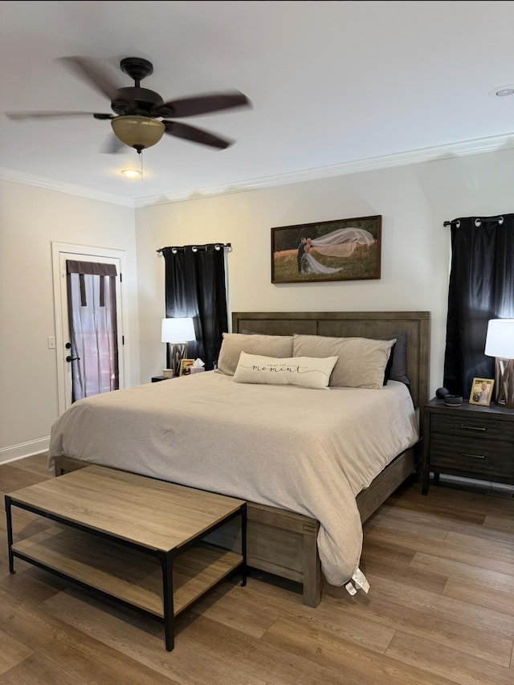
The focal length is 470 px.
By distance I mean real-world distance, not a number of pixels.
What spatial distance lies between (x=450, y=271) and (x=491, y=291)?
1.15 ft

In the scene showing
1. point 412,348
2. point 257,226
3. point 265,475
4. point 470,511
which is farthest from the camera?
point 257,226

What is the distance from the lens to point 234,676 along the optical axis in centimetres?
184

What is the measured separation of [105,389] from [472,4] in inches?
186

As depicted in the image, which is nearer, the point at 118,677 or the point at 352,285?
the point at 118,677

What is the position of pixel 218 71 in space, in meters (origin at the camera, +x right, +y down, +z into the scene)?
(-0.21, -1.45, 2.52)

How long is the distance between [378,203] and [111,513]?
3.24 metres

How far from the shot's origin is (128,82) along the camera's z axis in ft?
8.55

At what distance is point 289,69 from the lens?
8.14 ft

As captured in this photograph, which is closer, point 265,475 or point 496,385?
point 265,475

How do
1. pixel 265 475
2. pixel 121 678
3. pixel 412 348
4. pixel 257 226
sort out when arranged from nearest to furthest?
pixel 121 678 < pixel 265 475 < pixel 412 348 < pixel 257 226

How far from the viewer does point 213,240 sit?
5059mm

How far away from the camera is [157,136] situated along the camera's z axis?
8.15ft

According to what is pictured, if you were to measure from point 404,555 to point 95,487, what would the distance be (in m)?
1.80

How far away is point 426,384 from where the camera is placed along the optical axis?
12.9 feet

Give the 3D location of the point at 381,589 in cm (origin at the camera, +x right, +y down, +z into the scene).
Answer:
(64, 126, 240)

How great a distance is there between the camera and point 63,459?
127 inches

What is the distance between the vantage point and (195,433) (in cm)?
262

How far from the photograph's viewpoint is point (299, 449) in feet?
7.46

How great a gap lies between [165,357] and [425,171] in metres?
3.39

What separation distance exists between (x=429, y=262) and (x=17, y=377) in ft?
12.6

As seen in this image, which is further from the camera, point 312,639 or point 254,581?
point 254,581

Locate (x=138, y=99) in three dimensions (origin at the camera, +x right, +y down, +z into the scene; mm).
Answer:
(-598, -1224, 2375)
